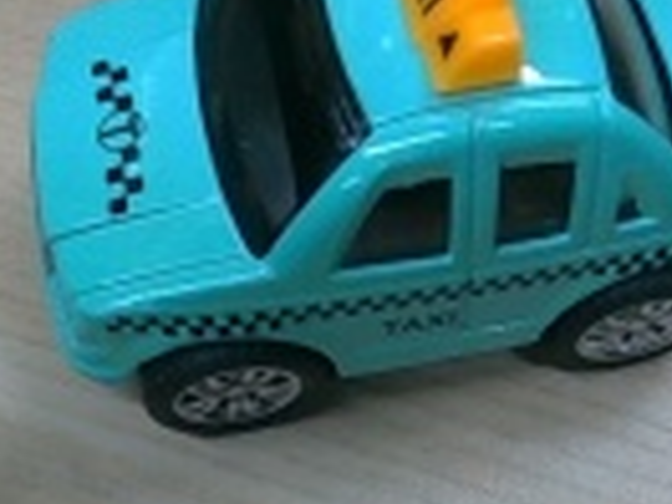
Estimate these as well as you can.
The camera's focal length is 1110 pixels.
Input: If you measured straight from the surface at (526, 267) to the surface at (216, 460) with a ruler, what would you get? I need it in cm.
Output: Around 3.4 cm
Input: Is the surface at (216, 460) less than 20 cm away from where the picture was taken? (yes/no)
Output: Yes
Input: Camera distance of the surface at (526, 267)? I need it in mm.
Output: Around 90 mm
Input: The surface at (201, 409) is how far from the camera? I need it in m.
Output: Around 0.097 m
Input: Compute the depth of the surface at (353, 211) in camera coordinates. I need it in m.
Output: Around 0.084 m
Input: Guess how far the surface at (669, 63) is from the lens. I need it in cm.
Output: Around 9.3 cm
